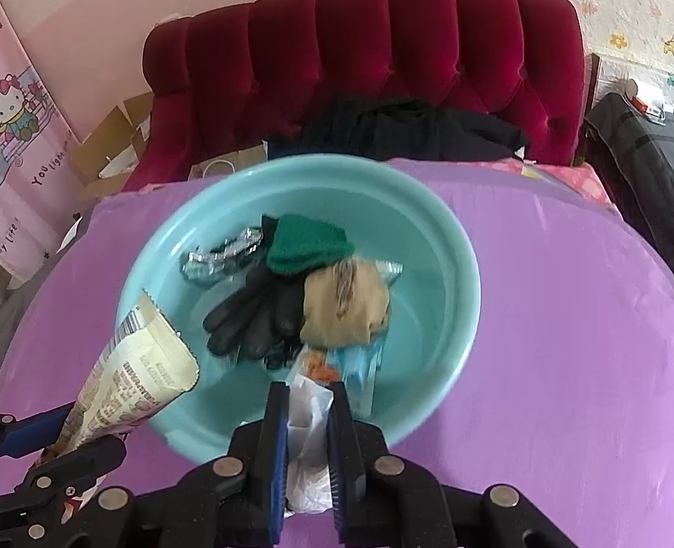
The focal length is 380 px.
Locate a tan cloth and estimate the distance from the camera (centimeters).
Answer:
(344, 306), 24.4 centimeters

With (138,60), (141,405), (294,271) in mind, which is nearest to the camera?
(141,405)

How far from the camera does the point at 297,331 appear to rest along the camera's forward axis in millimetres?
264

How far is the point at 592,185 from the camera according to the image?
0.41 meters

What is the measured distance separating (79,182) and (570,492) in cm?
166.5

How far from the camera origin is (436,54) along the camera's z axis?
80.3cm

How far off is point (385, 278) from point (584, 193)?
1.013ft

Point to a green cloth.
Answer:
(307, 245)

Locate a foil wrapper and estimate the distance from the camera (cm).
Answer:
(222,254), 31.9 cm

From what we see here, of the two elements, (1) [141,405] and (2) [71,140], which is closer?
(1) [141,405]

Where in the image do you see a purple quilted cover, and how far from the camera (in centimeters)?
(587, 349), 27.1 centimeters

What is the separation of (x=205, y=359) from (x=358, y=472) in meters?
0.28

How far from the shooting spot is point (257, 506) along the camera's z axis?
2.47 inches

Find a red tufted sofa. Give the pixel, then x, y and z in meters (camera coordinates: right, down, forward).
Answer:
[374,50], at (0.105, -0.563, 0.825)

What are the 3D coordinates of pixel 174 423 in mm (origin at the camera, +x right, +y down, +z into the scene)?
(-100, 92, 203)

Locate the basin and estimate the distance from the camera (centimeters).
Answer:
[460, 324], 21.7 centimeters

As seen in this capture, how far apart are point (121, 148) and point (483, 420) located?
1.38 meters

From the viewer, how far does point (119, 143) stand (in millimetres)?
1131

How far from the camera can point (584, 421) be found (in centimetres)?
23.7

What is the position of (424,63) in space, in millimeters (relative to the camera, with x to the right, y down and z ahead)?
(229, -532, 823)

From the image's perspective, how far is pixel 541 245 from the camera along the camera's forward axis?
1.131 feet

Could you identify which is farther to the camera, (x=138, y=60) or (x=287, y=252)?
(x=138, y=60)

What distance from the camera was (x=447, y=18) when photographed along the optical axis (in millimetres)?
747
